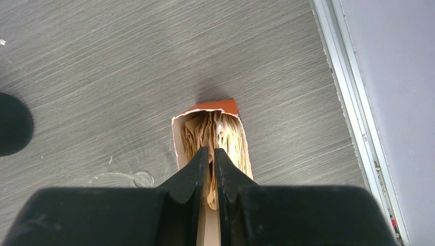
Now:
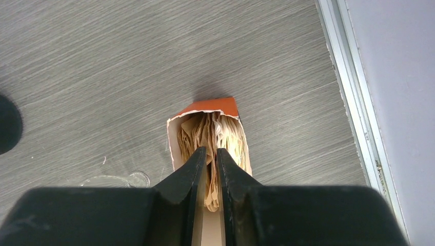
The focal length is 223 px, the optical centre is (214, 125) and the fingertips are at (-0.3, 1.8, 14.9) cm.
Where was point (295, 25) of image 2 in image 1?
[293, 30]
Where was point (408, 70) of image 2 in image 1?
[402, 72]
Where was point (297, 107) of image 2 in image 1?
[296, 109]
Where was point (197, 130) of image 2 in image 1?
[199, 130]
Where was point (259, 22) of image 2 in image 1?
[258, 28]
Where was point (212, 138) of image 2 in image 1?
[214, 138]
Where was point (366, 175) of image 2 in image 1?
[364, 175]
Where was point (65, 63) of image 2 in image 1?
[75, 67]
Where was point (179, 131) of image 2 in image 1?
[183, 129]
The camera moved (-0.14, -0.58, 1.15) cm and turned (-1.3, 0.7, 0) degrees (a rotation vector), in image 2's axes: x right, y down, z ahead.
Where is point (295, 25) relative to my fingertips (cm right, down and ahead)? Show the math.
Match in image 1: (293, 30)
Lens distortion: small
Without the rotation = (293, 30) rotated by (1.3, -0.7, 0) degrees = (291, 24)
Disparity in x = 291 - 295 = -4 px, too small to triangulate
Depth ~ 26.8 cm
Right of the camera ~ 9.8 cm
Down from the camera ~ -12.2 cm
Offset = (right, down, depth) - fingertips = (9.8, -12.2, 26.8) - (-0.3, 1.8, 14.9) = (10.1, -14.0, 11.9) cm
Between the fingers? no
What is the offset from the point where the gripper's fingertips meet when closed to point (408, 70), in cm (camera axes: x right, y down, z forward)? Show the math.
Match in image 1: (402, 72)
Lens distortion: small
Without the rotation = (402, 72) rotated by (1.3, -0.7, 0) degrees = (398, 67)
Disparity in x = 398 - 408 = -10 px
Pixels from centre = 398 - 214 = 184 px
Depth = (focal length * move right - pixels from centre * move ahead) / disparity = (223 * (-0.14) - 184 * 1.15) / (-10) = (-31.22 - 211.6) / (-10) = -242.82 / (-10) = 24.3 cm
Right of the camera ~ 21.5 cm
Down from the camera ~ -6.1 cm
Offset = (right, down, depth) - fingertips = (21.5, -6.1, 24.3) - (-0.3, 1.8, 14.9) = (21.8, -7.9, 9.4) cm
Between the fingers? no
